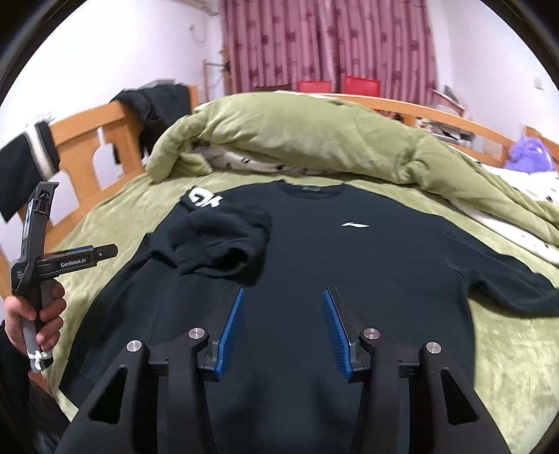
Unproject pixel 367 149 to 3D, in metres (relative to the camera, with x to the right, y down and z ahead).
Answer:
(0.232, -0.244, 0.529)

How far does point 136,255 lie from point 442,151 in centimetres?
80.4

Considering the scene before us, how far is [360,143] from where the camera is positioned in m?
0.530

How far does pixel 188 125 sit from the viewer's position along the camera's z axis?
601mm

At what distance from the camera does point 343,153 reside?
53.3 centimetres

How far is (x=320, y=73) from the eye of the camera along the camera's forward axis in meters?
1.687

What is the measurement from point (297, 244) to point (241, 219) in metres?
0.101

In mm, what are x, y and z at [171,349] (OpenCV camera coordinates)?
(-43, 42, 66)

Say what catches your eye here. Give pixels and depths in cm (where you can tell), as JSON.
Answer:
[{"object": "black sweatshirt", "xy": [349, 272], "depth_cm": 29.7}, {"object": "purple plush toy", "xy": [531, 154]}, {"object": "bunched green duvet", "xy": [314, 140], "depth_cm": 53.4}]

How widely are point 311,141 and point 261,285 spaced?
42.0 cm

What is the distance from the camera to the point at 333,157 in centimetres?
54.0

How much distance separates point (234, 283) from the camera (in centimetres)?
29.5

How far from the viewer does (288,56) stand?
165.3 centimetres

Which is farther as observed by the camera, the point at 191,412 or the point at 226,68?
the point at 226,68

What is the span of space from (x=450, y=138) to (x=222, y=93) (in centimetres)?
250.7

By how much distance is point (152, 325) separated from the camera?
0.227m

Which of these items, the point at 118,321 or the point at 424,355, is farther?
the point at 118,321

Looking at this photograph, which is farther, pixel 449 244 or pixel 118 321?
pixel 449 244
